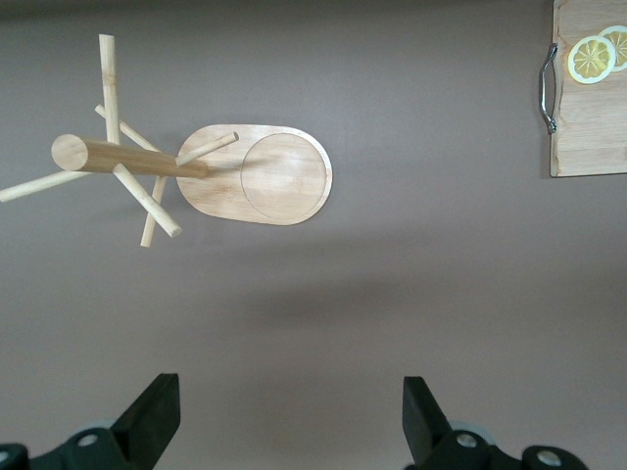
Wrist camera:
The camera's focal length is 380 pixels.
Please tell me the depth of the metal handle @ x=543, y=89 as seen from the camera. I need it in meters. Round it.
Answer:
about 0.51 m
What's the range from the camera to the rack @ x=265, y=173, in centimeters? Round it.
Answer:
about 53 cm
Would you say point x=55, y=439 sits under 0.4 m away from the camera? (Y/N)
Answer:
N
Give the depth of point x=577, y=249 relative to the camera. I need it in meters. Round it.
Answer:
about 0.55 m
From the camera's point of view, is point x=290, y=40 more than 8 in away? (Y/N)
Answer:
Y
